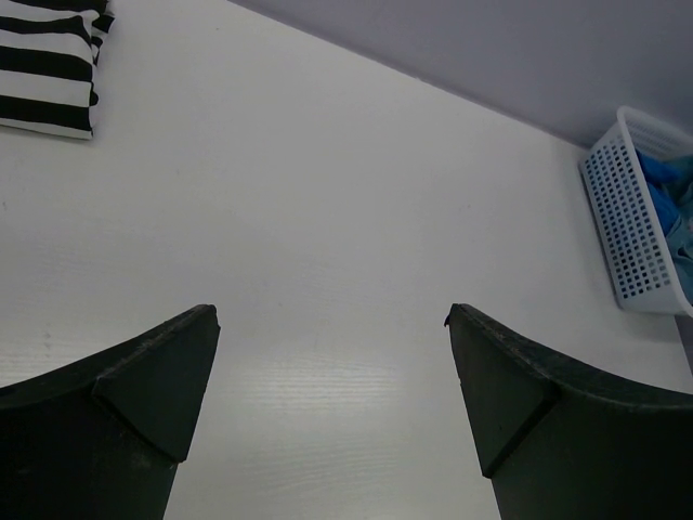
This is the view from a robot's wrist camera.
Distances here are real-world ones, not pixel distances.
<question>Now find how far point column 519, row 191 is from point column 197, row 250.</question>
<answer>Roughly 480 mm</answer>
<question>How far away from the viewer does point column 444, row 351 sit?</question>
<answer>Roughly 469 mm</answer>
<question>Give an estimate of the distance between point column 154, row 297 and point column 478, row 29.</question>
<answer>Roughly 510 mm</answer>
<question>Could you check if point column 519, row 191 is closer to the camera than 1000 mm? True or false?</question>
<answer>True</answer>
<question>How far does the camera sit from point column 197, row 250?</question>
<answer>Roughly 377 mm</answer>
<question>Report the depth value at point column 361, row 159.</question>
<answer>Roughly 506 mm</answer>
